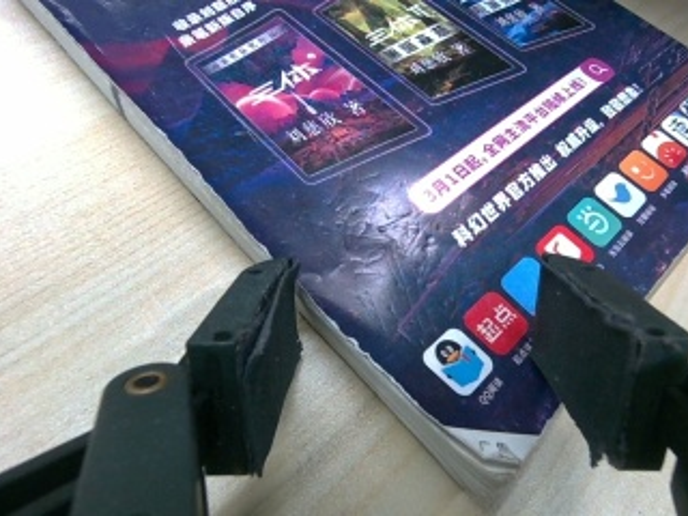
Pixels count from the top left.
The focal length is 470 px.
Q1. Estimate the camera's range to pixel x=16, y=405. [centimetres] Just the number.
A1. 10

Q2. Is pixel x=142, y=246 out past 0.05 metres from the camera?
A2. yep

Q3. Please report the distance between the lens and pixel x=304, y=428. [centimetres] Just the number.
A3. 10

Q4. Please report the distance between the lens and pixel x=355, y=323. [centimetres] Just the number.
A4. 11

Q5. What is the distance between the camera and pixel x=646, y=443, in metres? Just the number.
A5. 0.06

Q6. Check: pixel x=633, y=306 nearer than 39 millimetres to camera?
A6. nope

